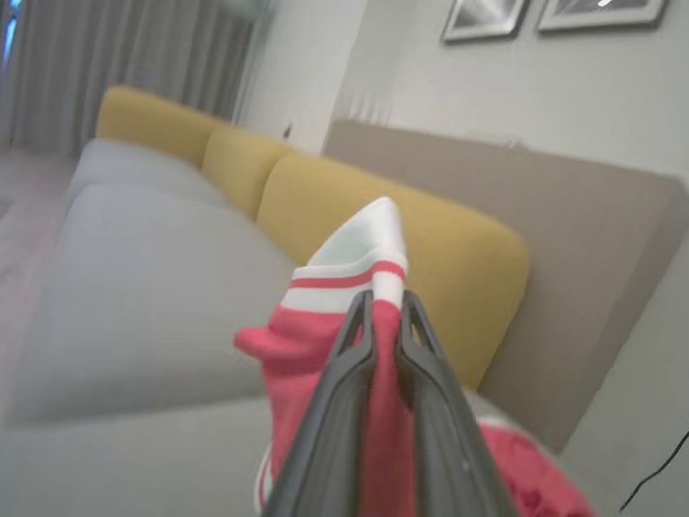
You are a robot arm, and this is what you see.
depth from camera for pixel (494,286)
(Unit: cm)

74.1 cm.

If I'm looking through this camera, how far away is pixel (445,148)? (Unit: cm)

Roughly 117.3 cm from the viewpoint.

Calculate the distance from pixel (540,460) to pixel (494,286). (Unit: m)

0.384 m

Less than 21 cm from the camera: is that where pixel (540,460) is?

no

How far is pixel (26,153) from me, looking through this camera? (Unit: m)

About 2.660 m.

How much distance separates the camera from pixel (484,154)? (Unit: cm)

103.2 cm or so.

